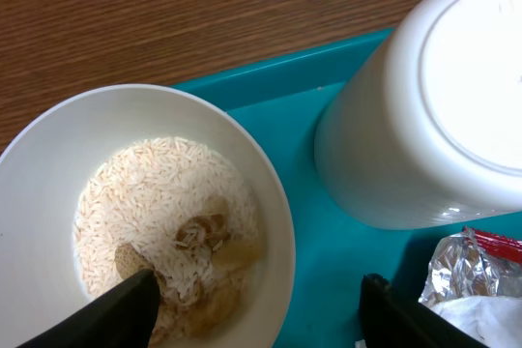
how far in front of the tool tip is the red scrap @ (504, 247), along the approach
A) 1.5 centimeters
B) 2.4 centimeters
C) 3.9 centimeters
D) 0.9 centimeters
C
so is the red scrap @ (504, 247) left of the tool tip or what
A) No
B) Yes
A
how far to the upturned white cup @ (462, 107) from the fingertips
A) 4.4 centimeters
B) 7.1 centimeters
B
